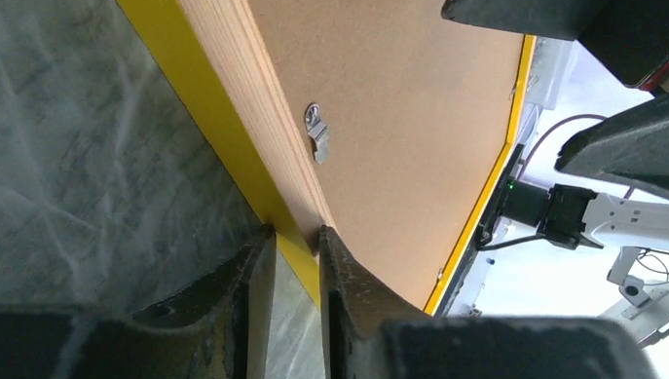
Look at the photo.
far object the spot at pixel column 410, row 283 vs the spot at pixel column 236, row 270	spot at pixel column 410, row 283
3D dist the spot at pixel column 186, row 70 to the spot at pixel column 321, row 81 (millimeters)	59
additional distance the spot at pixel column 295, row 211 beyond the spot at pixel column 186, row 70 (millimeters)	46
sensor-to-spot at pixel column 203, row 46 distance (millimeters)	82
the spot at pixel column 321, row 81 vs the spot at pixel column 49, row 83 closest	spot at pixel column 49, row 83
